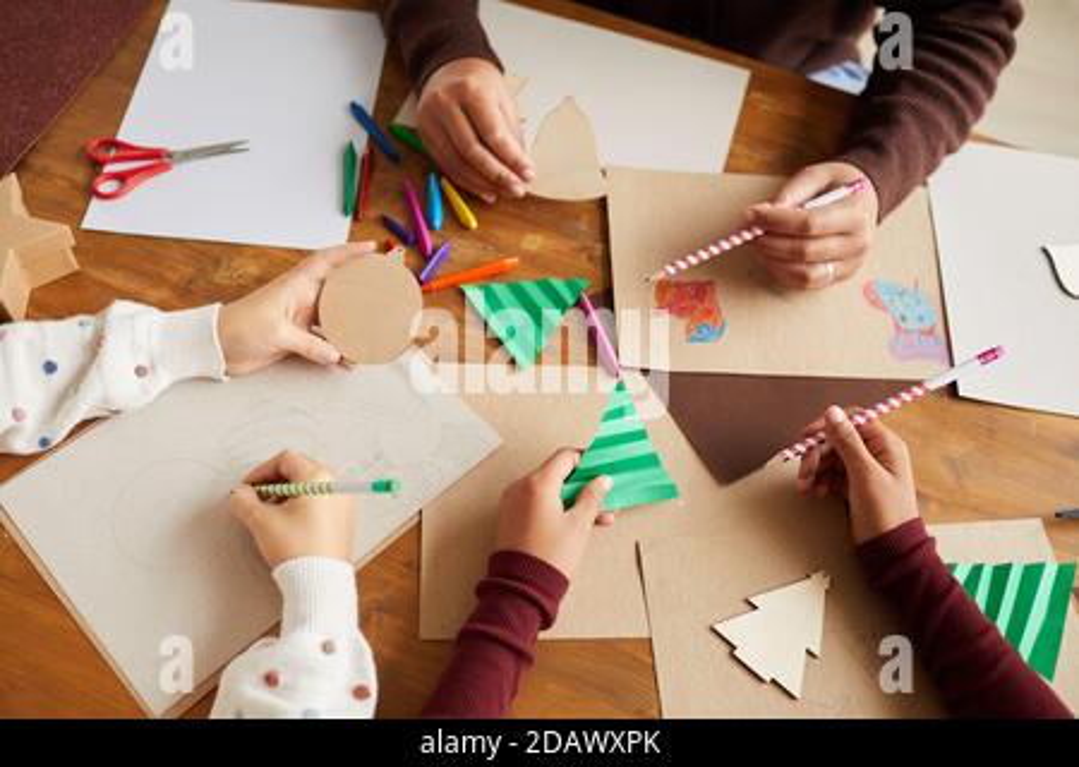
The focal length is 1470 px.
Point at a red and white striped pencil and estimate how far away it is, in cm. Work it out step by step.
Pixel: (746, 233)
Edge pixels: (646, 281), (864, 180)
Span in the image = √((864 − 646)² + (281 − 180)²) = 240 px
Actual span ≈ 18.7 cm
Distance from the camera = focal length × actual span ÷ span in the image = 1470 × 18.7 ÷ 240 = 114.5 cm
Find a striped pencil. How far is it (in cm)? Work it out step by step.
Pixel: (900, 399)
Edge pixels: (780, 456), (1003, 348)
Span in the image = √((1003 − 780)² + (456 − 348)²) = 248 px
Actual span ≈ 18.4 cm
Distance from the camera = focal length × actual span ÷ span in the image = 1470 × 18.4 ÷ 248 = 109.1 cm
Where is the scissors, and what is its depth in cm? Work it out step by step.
Pixel: (147, 168)
Edge pixels: (92, 183), (245, 145)
Span in the image = √((245 − 92)² + (183 − 145)²) = 158 px
Actual span ≈ 12.3 cm
Distance from the camera = focal length × actual span ÷ span in the image = 1470 × 12.3 ÷ 158 = 114.4 cm
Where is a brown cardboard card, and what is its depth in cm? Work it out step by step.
Pixel: (521, 456)
Edge pixels: (420, 590), (672, 423)
Span in the image = √((672 − 420)² + (590 − 423)²) = 302 px
Actual span ≈ 21.5 cm
Distance from the camera = focal length × actual span ÷ span in the image = 1470 × 21.5 ÷ 302 = 104.7 cm
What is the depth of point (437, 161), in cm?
117.3
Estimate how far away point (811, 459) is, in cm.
106.9
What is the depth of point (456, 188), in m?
1.170
